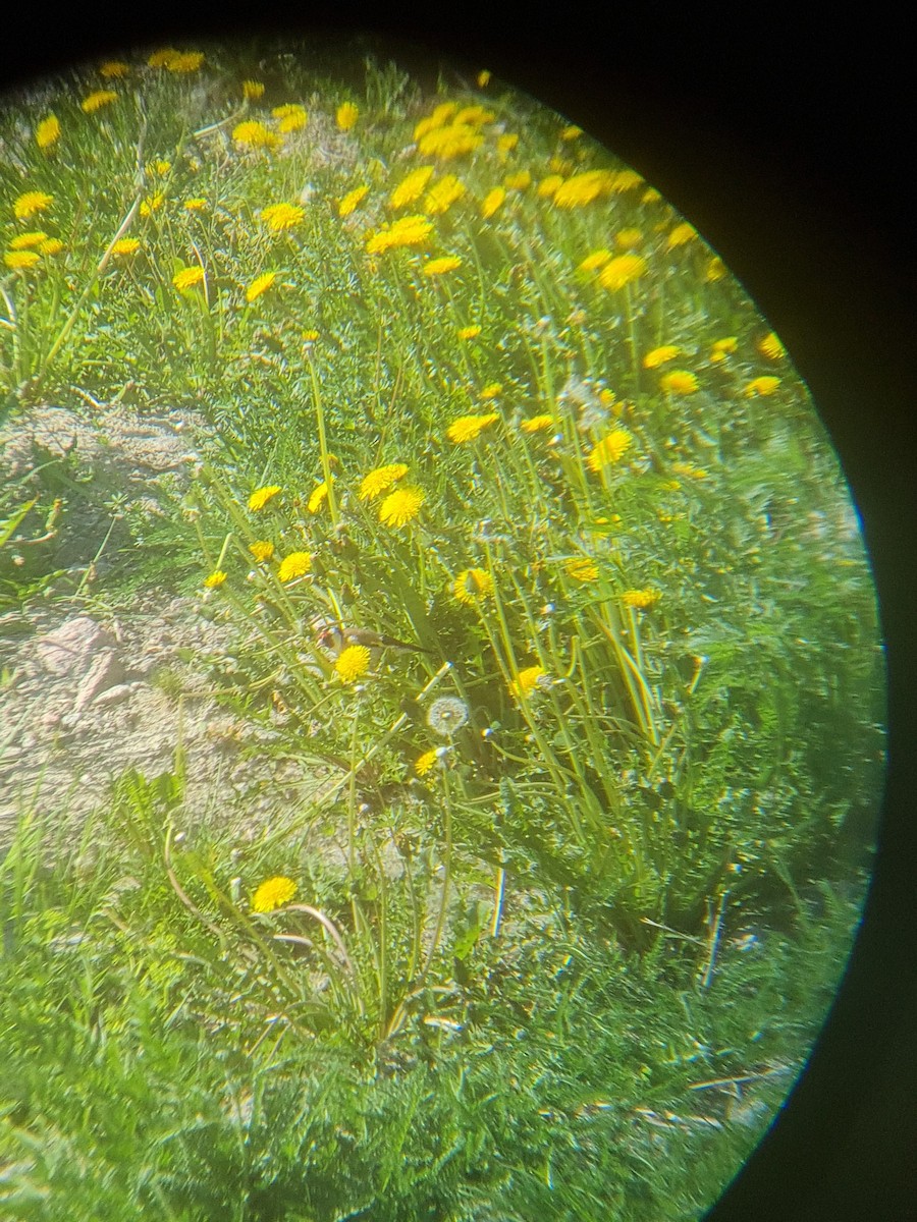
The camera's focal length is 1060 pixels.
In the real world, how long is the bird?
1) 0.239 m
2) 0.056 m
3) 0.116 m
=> 3) 0.116 m
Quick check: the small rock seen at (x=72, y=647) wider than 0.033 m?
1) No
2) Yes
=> 2) Yes
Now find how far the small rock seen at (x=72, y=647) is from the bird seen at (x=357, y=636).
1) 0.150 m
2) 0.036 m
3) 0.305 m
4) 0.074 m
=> 3) 0.305 m
